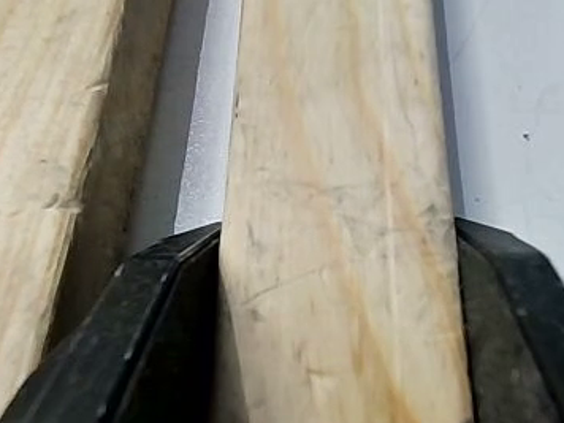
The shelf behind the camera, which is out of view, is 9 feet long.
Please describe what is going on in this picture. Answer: Two black gripper fingers sit on either side of a pale wooden piece with visible grain and a few scuffs. Another wooden piece lies to its left, and a smooth, light grey surface shows behind them.
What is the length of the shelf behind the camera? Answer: 9 feet.
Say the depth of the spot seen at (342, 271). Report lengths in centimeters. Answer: 8.0 centimeters
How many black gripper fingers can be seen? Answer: Two black gripper fingers can be seen.
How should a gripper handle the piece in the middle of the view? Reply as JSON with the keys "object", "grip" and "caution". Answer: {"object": "wooden piece in the middle", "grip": "close the jaws evenly on its two long sides", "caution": "avoid squeezing hard enough to dent the wood, and keep clear of the other piece on the left"}
